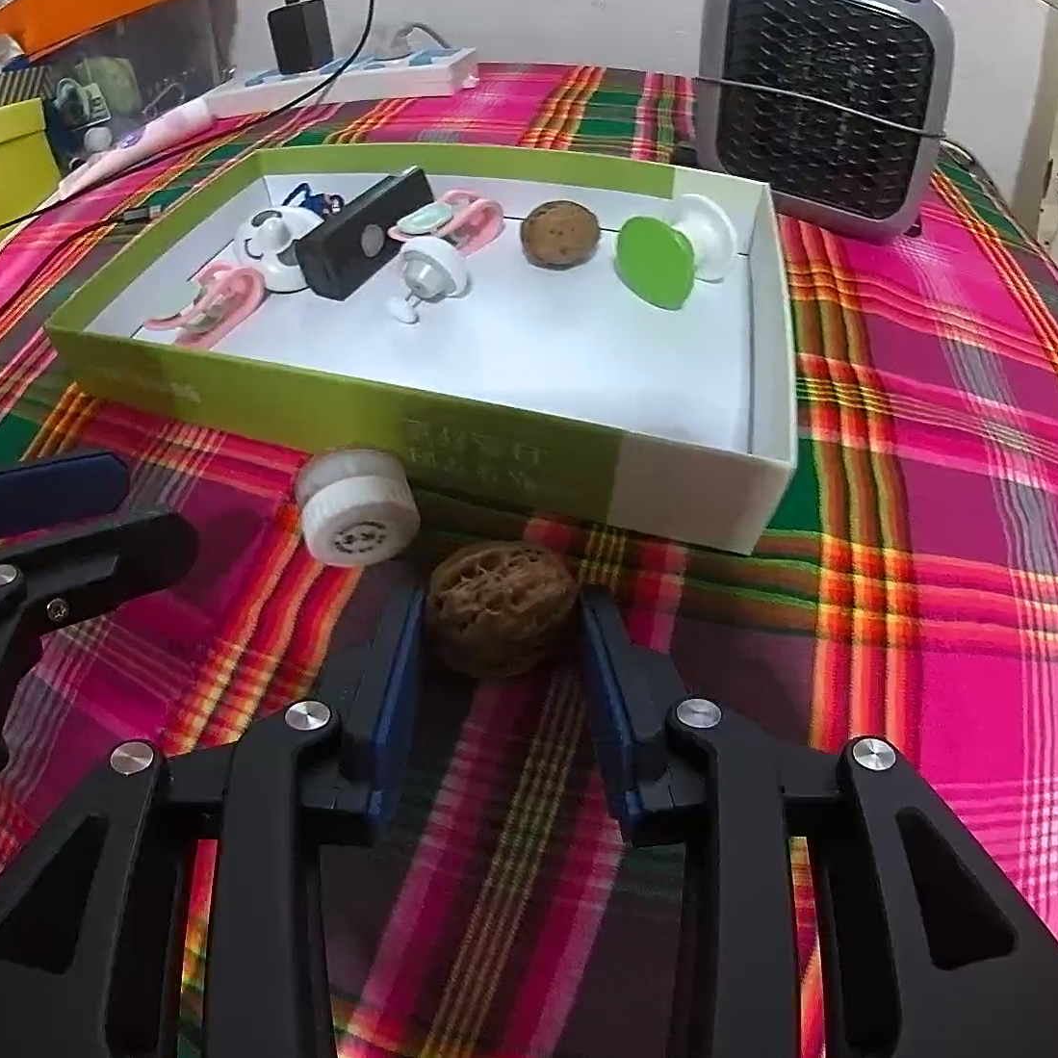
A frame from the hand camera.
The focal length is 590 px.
1. Give your best guess for how wide the walnut is. Report lengths in metres.
0.028
2. distance from the walnut located at (x=502, y=607) to the small white ribbed cap located at (x=357, y=511) in metres?
0.039
3. Could you work out the distance between the plaid-covered desk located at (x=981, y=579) and the green box located at (x=500, y=439) in metres?
0.141
4. Which lies at the greater depth: the green box or the walnut?
green box
